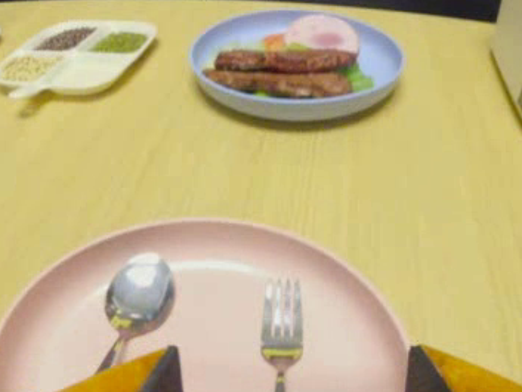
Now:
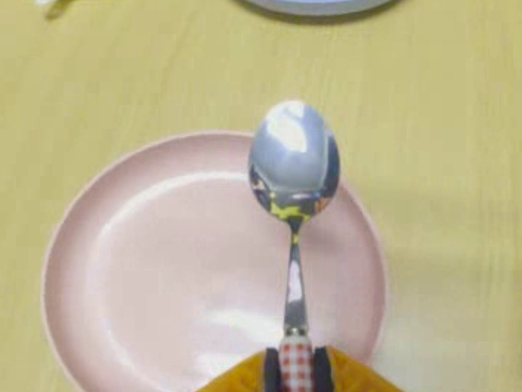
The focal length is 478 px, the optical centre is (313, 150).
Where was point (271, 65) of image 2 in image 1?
[254, 165]
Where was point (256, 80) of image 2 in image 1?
[240, 178]
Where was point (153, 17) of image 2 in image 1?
[131, 119]
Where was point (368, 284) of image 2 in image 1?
[390, 374]
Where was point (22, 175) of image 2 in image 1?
out of view
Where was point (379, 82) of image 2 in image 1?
[368, 179]
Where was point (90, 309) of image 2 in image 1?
out of view
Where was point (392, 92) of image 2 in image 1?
[383, 187]
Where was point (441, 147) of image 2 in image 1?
[442, 235]
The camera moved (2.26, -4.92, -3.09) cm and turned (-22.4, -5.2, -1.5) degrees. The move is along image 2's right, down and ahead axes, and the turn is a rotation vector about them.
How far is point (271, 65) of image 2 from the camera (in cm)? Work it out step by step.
In image 1: (254, 165)
Lens distortion: too large to triangulate
Depth ≈ 37.0 cm
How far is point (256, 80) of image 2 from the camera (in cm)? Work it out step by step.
In image 1: (240, 178)
Lens distortion: too large to triangulate
Depth ≈ 36.3 cm
